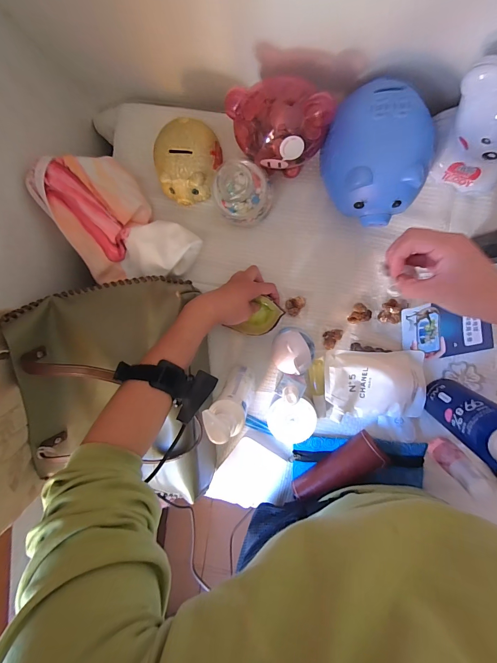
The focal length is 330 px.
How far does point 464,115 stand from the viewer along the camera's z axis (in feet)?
1.233

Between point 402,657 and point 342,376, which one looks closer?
point 402,657

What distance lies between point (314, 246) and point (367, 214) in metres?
0.100

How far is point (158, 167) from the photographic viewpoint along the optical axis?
465 mm

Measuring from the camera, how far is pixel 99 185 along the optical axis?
18.63 inches

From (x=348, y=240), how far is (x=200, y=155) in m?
0.255

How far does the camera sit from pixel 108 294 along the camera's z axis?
0.500 metres

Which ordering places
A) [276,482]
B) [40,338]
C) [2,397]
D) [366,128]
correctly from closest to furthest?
[366,128], [2,397], [40,338], [276,482]

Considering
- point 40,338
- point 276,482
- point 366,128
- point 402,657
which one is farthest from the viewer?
point 276,482

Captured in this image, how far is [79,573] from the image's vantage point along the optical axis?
23.3 centimetres

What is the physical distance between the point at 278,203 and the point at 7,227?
39.7 centimetres

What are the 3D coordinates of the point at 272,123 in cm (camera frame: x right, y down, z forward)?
(3.1, -26.7, 41.7)

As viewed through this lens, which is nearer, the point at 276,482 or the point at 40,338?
the point at 40,338

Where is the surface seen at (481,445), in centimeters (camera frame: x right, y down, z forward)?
(26.7, 13.1, 37.3)

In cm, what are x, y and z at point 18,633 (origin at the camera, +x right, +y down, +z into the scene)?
(-14.6, 19.2, 20.7)

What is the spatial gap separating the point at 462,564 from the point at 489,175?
1.572 ft

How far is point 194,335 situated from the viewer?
0.416 meters

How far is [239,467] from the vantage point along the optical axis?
0.565 m

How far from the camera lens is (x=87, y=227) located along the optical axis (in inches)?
19.12

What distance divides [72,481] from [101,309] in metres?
0.256

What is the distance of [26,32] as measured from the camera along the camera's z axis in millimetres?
428

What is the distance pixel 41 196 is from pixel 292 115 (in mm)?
363

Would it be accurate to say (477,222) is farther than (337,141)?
Yes
